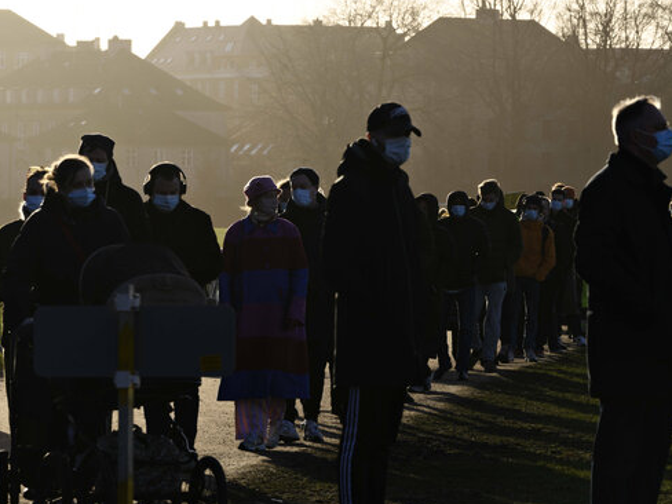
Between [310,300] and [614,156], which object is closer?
[614,156]

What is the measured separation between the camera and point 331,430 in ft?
76.4

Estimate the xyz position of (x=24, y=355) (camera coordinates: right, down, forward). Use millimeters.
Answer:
(-1592, 531, 15636)

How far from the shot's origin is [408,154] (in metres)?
14.4

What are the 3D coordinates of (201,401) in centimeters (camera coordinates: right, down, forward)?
(-118, 131, 2685)

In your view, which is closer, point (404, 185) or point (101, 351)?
point (101, 351)

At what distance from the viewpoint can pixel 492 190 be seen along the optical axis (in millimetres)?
31632

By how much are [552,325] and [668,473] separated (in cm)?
1706

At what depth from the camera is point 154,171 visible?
19.7 metres

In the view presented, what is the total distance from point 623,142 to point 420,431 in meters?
11.0

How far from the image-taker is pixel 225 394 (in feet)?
66.6

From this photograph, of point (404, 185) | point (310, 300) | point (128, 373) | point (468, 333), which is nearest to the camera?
point (128, 373)

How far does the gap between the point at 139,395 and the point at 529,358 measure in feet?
66.9

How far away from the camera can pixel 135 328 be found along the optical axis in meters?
11.2

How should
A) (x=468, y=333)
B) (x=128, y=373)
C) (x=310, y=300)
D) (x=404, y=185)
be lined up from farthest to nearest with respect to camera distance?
(x=468, y=333) → (x=310, y=300) → (x=404, y=185) → (x=128, y=373)

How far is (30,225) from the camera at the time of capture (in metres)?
15.5

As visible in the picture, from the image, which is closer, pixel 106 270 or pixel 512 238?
pixel 106 270

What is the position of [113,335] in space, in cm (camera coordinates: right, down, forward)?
(-81, 30, 1117)

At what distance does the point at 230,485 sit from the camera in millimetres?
18081

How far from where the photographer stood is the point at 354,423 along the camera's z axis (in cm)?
1437

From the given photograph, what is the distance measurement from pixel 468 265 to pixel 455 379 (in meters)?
1.50

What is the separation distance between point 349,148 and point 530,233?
20336 millimetres

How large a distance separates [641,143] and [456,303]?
18.3 metres
